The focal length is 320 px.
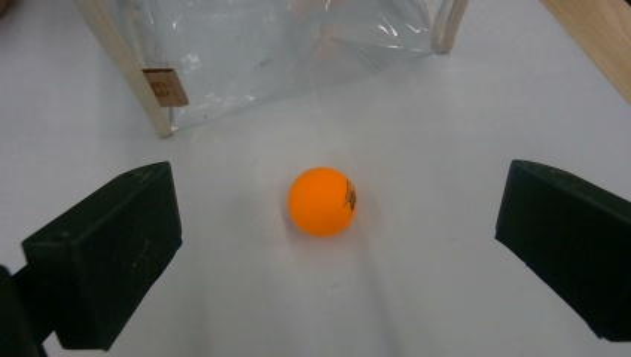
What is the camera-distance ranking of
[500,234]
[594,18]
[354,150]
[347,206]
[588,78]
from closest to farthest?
[500,234] < [347,206] < [354,150] < [588,78] < [594,18]

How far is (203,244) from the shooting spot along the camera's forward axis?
19.9cm

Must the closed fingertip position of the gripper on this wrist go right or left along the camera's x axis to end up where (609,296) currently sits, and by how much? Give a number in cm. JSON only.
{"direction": "right", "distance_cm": 4.9}

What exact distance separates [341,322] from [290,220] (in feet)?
0.22

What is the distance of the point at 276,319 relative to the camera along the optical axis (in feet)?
0.60

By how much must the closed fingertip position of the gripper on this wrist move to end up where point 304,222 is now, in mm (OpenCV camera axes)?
(-15, 18, 69)

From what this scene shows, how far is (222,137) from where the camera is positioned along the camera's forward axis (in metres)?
0.23

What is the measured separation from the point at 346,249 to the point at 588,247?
0.458ft

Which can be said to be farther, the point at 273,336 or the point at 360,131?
the point at 360,131

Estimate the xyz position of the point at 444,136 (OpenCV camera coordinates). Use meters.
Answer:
(0.091, -0.030, 0.228)

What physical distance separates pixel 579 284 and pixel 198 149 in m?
0.21

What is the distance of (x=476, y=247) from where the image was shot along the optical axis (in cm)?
19.7

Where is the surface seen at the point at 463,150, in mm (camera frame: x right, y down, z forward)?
(103, -19, 223)

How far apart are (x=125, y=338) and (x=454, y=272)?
7.53 inches

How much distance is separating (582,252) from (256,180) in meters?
0.18

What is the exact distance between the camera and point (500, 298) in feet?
0.61

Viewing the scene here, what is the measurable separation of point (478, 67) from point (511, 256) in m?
0.15

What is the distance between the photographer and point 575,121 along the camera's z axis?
23.1 cm

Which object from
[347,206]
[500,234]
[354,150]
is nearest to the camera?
[500,234]

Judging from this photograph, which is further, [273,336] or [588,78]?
[588,78]

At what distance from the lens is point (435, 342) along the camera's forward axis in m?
0.18

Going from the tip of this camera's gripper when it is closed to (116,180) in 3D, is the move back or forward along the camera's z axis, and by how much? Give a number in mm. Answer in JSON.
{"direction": "back", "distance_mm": 37}

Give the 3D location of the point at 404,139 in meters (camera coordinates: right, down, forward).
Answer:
(0.063, -0.028, 0.227)

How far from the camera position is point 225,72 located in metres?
0.25

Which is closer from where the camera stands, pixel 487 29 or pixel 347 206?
pixel 347 206

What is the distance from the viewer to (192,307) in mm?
185

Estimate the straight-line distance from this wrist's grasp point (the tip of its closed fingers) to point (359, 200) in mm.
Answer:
100
